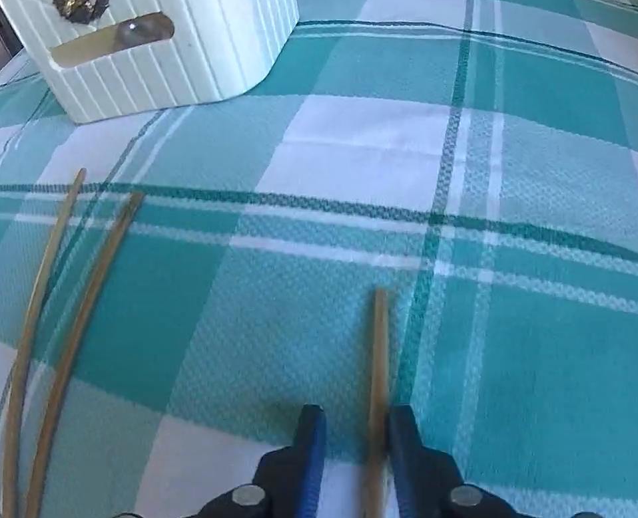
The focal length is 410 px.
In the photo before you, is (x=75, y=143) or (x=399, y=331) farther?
(x=75, y=143)

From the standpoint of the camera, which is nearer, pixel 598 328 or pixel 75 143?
pixel 598 328

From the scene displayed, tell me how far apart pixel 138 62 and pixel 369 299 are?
18.8cm

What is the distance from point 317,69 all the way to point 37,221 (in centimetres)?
18.9

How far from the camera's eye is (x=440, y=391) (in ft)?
0.404

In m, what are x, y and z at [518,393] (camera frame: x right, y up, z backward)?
(0.065, -0.043, -0.118)

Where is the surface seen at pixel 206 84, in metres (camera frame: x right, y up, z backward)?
(-0.065, 0.101, -0.214)

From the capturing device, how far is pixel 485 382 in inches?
4.80

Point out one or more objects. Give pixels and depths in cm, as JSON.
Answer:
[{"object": "teal-and-white checked cloth", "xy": [529, 381], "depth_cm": 11.9}]

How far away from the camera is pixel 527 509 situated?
0.319 feet

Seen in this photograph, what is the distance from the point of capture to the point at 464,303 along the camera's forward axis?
138mm

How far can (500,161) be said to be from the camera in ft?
0.559

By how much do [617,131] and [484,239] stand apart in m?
0.119

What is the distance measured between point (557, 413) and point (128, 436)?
0.499ft

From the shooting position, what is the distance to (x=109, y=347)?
15.1 centimetres

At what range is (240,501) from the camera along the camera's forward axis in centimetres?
7.1

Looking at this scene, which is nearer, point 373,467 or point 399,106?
point 373,467

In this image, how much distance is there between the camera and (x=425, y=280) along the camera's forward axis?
145 mm
